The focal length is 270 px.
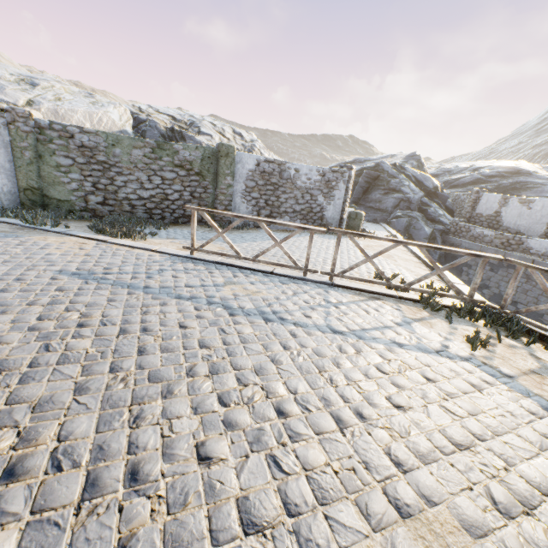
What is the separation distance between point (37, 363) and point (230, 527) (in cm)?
254

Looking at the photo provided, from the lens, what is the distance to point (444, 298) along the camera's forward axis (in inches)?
249

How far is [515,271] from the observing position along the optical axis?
529 centimetres

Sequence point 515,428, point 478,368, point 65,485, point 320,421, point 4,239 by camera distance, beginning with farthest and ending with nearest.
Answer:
point 4,239
point 478,368
point 515,428
point 320,421
point 65,485

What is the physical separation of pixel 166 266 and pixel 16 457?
174 inches

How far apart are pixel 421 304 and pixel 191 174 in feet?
29.8

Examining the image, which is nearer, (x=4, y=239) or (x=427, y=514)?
(x=427, y=514)

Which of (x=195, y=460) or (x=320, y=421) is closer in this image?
(x=195, y=460)

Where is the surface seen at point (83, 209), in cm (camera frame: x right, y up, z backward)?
(-671, 228, -966)

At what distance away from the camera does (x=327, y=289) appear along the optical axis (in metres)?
5.95

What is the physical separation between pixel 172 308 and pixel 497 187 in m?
31.7

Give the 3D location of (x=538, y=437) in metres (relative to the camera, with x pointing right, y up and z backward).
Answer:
(2.62, -1.62, -2.71)

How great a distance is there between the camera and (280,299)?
5160mm

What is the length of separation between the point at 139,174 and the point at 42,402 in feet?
30.6

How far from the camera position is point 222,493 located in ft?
6.21

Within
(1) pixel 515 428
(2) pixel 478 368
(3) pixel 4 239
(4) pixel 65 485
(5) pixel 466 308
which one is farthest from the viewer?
(3) pixel 4 239

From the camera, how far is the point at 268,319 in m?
4.34

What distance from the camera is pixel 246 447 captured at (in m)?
2.24

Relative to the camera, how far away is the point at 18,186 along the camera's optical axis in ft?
29.0

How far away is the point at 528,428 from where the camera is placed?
2.82m

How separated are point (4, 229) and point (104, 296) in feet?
18.3

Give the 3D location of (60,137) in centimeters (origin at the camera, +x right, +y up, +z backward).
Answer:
(-685, 438, -879)

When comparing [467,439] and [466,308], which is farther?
[466,308]
